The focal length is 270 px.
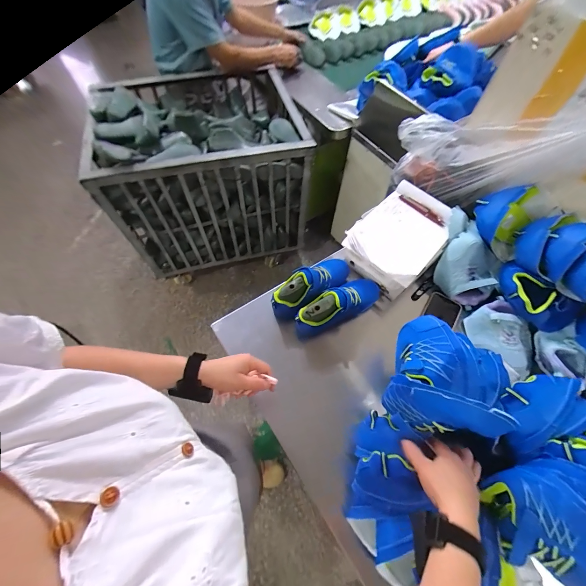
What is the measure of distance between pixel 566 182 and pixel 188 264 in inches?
56.85

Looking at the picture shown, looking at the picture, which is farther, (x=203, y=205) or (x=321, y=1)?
(x=321, y=1)

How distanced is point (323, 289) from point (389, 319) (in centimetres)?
26.4

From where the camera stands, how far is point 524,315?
23.75 inches

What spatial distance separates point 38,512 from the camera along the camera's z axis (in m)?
0.17

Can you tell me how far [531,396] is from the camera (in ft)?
1.52

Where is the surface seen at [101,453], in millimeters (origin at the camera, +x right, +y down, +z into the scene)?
(-148, 124, 210)

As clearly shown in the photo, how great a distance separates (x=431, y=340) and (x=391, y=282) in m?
0.21

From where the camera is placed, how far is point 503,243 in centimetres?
69.0

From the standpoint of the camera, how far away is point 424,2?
5.783 feet

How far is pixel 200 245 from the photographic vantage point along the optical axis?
1.35m

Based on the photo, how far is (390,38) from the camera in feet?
4.96

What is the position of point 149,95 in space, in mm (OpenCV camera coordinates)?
(-643, -887, 1222)

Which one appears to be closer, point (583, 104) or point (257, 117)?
point (583, 104)

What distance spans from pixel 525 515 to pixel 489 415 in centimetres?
21.2

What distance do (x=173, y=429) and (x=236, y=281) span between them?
1.45 metres

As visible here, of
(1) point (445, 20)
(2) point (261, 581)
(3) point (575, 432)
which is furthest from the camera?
(1) point (445, 20)

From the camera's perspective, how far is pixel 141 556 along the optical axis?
18.3cm

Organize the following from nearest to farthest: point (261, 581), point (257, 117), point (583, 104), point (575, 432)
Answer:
point (575, 432), point (583, 104), point (261, 581), point (257, 117)

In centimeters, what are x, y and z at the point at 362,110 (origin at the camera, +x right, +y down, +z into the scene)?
(27.2, -71.8, 106.8)

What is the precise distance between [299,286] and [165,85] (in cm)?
134.0

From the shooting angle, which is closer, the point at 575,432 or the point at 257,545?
the point at 575,432

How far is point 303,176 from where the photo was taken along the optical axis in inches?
43.84
